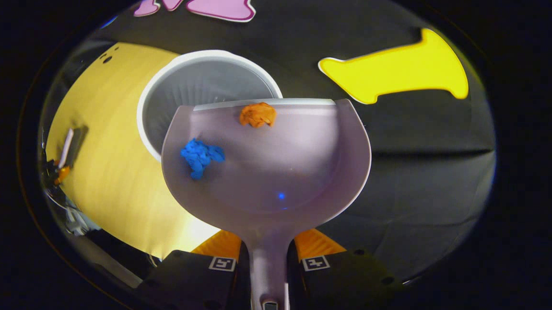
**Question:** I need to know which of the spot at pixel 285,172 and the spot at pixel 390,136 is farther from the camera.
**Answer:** the spot at pixel 390,136

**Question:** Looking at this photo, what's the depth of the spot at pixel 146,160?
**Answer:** 29.9 cm

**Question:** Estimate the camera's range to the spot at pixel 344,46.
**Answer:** 16.1 cm

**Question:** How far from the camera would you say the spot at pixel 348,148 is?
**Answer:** 15.4 cm

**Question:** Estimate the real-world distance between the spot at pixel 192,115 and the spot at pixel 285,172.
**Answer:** 13.9 cm

